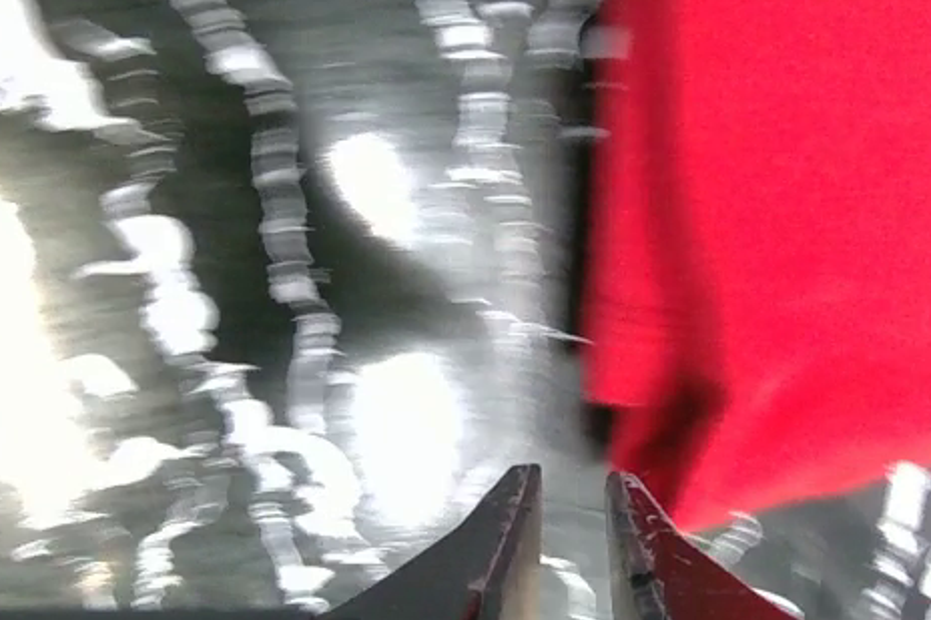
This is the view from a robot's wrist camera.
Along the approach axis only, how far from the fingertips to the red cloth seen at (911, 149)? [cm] 10.7
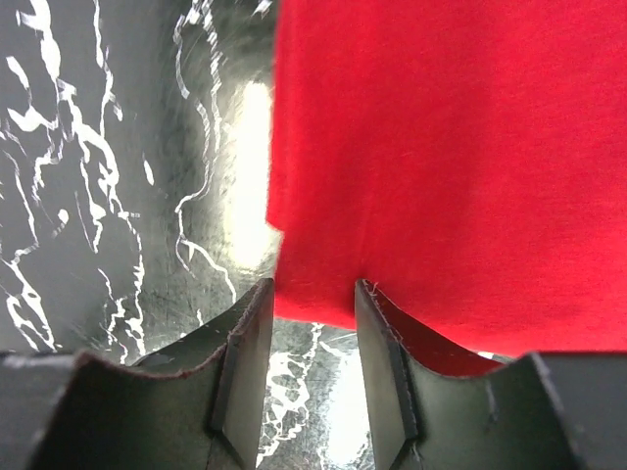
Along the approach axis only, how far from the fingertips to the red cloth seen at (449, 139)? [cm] 2.8
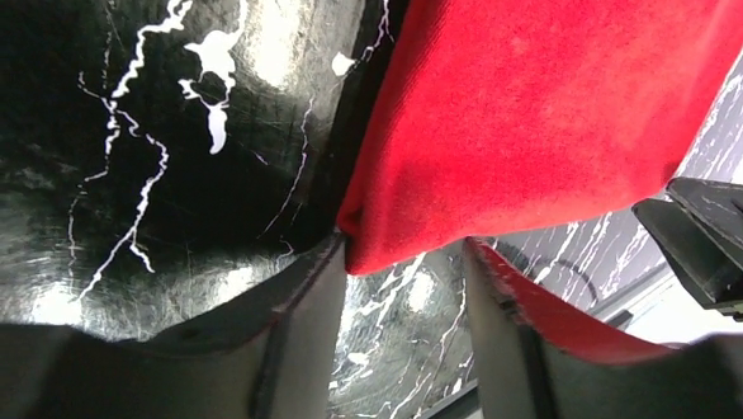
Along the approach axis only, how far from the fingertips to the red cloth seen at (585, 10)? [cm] 5.8
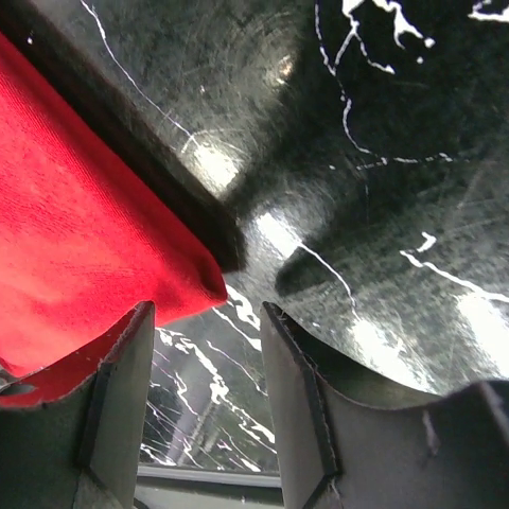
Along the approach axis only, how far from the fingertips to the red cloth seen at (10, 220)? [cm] 3.9
